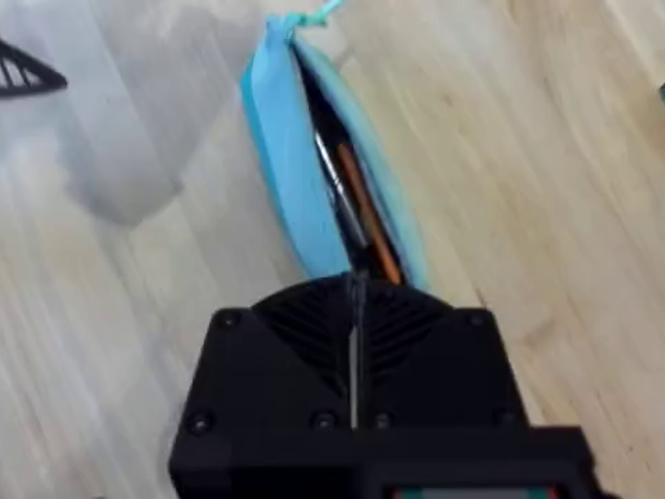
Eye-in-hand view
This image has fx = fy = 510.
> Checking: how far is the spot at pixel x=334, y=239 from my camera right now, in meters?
Approximately 0.336 meters
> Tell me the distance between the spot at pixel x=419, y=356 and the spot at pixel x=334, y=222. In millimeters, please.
Approximately 191 millimeters
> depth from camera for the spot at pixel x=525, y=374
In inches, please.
Approximately 15.4 inches
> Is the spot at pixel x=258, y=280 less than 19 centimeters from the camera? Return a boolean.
False
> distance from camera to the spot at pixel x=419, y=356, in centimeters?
Approximately 15.1 centimeters
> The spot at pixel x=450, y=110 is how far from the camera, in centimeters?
Approximately 41.9 centimeters
